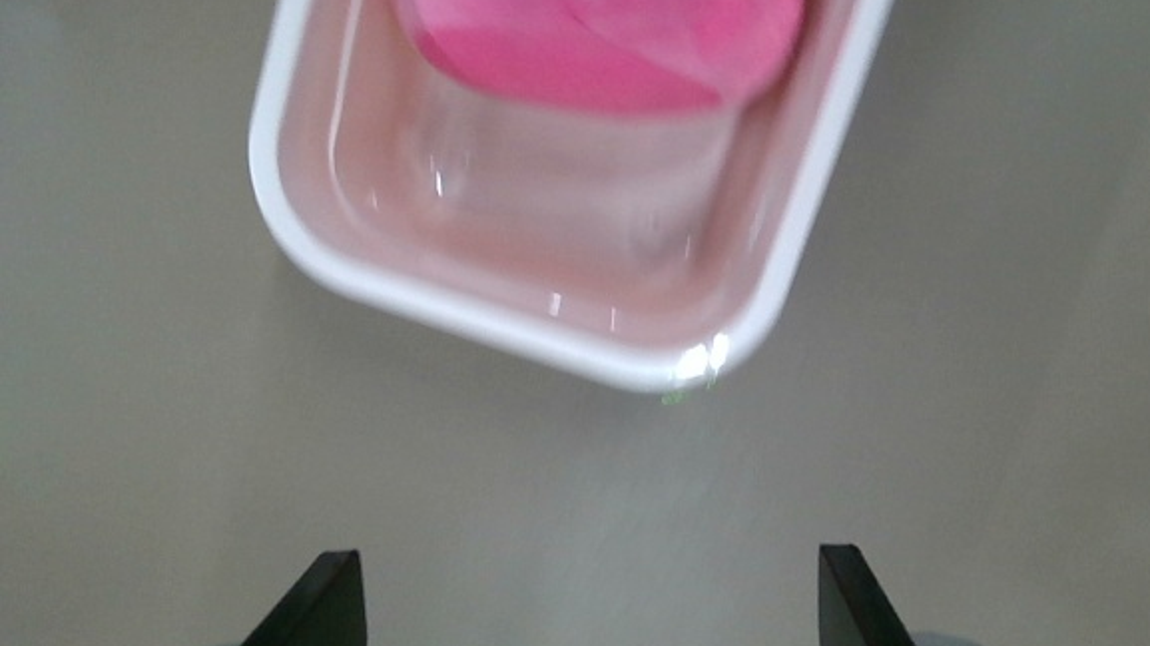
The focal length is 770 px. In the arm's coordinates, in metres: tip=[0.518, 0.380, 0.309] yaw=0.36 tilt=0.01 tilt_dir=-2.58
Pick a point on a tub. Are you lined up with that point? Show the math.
Tub: pixel (600, 347)
Going straight down, the gripper lands at: (616, 374)
Offset right in the image ≈ -0.006 m
Offset up in the image ≈ 0.012 m
Image right, in the arm's axes = (cos(yaw), sin(yaw)) = (cos(0.36), sin(0.36)) = (0.936, 0.352)
Image up, in the arm's axes = (-sin(yaw), cos(yaw)) = (-0.352, 0.936)
Move = offset right × image right + offset up × image up = -0.006 × (0.936, 0.352) + 0.012 × (-0.352, 0.936) = (-0.010, 0.009) m
Target = tip + move = (0.518, 0.380) + (-0.010, 0.009) = (0.508, 0.389) m
Distance to move = √((-0.010)² + 0.009²) = 0.013 m
Lined up (within 0.02 m)? 0.013 < 0.02, so yes
